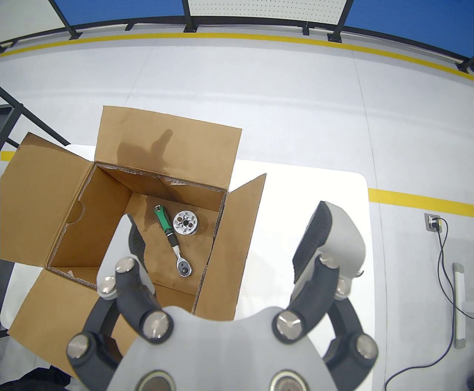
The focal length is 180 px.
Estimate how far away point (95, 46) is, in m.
1.714
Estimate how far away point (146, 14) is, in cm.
167.4
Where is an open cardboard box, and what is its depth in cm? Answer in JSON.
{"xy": [111, 193], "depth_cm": 43.7}
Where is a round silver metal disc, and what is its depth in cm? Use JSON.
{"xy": [185, 222], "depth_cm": 42.9}
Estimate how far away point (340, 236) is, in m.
0.075
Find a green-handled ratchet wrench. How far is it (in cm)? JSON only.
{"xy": [172, 240], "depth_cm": 44.7}
